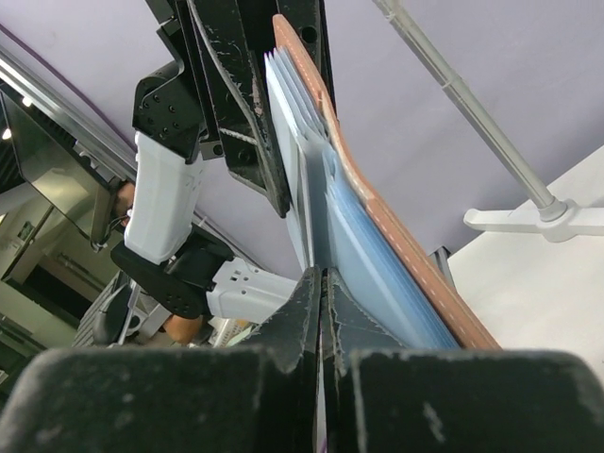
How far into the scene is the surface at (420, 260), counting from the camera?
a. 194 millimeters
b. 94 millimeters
b
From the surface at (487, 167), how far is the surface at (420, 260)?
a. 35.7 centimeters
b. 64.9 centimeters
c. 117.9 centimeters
b
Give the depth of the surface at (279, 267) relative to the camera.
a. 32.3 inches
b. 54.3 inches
a
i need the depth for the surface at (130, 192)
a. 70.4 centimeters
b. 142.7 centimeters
a
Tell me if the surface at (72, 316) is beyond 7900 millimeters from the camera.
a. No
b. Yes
a
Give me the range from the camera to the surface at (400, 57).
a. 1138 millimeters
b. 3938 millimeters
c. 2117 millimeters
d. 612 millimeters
d
